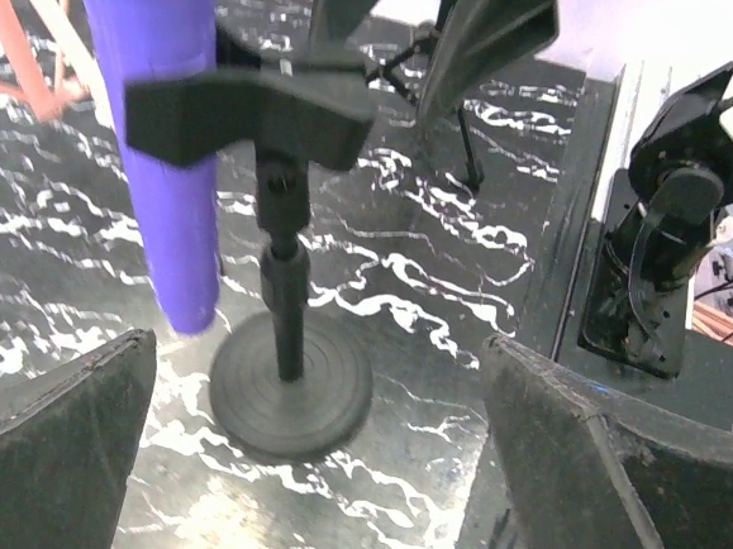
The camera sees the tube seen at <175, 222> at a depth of 7.8 in.
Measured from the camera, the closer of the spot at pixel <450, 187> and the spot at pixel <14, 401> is the spot at pixel <14, 401>.
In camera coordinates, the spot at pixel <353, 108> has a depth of 6.8 in.
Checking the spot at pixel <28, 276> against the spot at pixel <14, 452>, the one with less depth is the spot at pixel <14, 452>.
